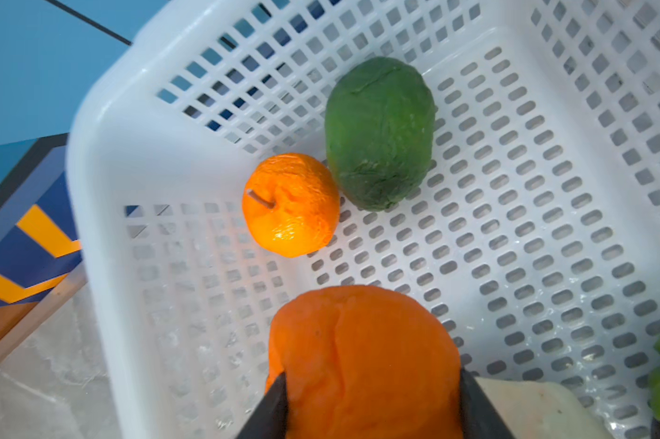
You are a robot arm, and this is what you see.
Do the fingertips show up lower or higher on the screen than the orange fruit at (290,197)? Lower.
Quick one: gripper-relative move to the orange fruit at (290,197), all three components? Left by 1.8 in, up by 0.5 in, forward by 4.0 in.
